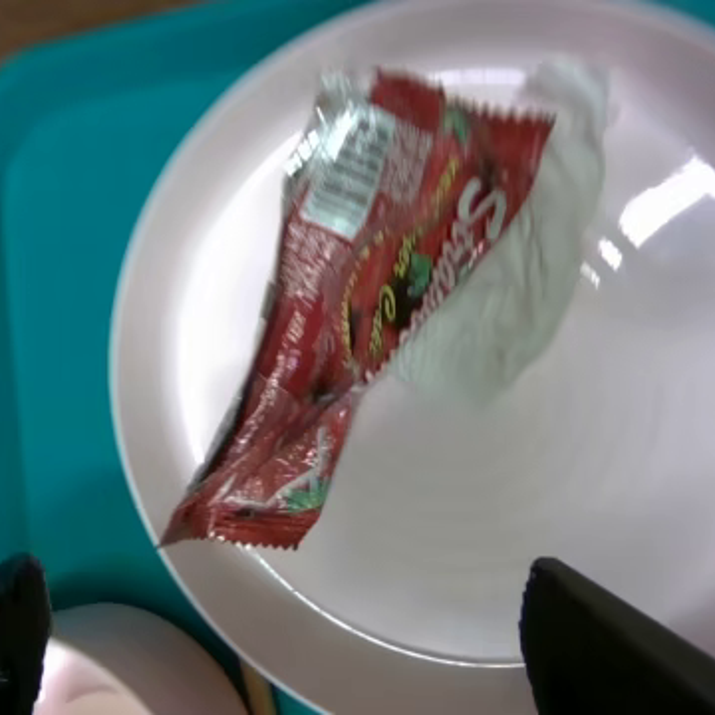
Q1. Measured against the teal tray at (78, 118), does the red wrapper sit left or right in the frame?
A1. Right.

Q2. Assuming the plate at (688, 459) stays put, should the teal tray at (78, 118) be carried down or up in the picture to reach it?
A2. Down.

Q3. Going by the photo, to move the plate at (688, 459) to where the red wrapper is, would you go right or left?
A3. Left.

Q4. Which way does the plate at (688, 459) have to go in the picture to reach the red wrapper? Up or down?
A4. Up.

